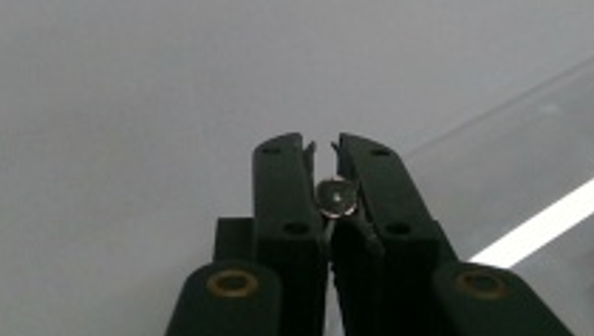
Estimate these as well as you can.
* **lens-to-point 502,162 distance:** 165 millimetres
* **the thin metal pin at pixel 338,196 distance from lens:** 95 millimetres
* **point 462,176 depth:** 162 millimetres
* **further back: point 575,55 or point 247,295:** point 575,55
* **Euclidean point 462,176–the thin metal pin at pixel 338,196:** 76 millimetres
* **camera depth of point 323,151:** 158 millimetres
* **camera range to point 57,52:** 152 millimetres
* **lens-to-point 456,187 distance:** 161 millimetres
